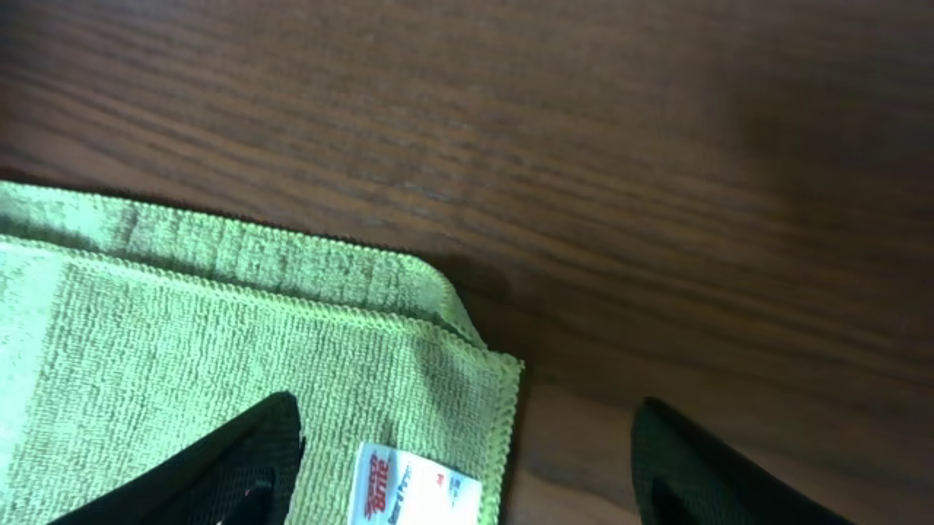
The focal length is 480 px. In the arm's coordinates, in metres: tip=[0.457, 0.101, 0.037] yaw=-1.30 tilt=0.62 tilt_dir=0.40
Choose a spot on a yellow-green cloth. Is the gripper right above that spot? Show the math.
Yellow-green cloth: at (183, 312)
Spot straight below the gripper: (477, 406)
Offset right in the image ≈ -0.094 m
Offset up in the image ≈ 0.027 m
Image right, in the arm's axes = (cos(yaw), sin(yaw)) = (cos(-1.30), sin(-1.30)) = (0.267, -0.964)
Image up, in the arm's axes = (-sin(yaw), cos(yaw)) = (0.964, 0.267)
Move = offset right · image right + offset up · image up = -0.094 · (0.267, -0.964) + 0.027 · (0.964, 0.267) = (0.001, 0.098) m
Goal = tip + move = (0.457, 0.101) + (0.001, 0.098) = (0.458, 0.199) m
Length of the move = √(0.001² + 0.098²) = 0.098 m
Lined up (within 0.02 m)? 0.098 ≥ 0.02, so no
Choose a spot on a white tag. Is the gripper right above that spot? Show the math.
White tag: at (410, 490)
Spot straight below the gripper: (477, 406)
Offset right in the image ≈ -0.019 m
Offset up in the image ≈ -0.024 m
Image right, in the arm's axes = (cos(yaw), sin(yaw)) = (cos(-1.30), sin(-1.30)) = (0.267, -0.964)
Image up, in the arm's axes = (-sin(yaw), cos(yaw)) = (0.964, 0.267)
Move = offset right · image right + offset up · image up = -0.019 · (0.267, -0.964) + (-0.024) · (0.964, 0.267) = (-0.028, 0.012) m
Goal = tip + move = (0.457, 0.101) + (-0.028, 0.012) = (0.429, 0.113) m
Length of the move = √((-0.028)² + 0.012²) = 0.030 m
Lined up (within 0.02 m)? 0.030 ≥ 0.02, so no
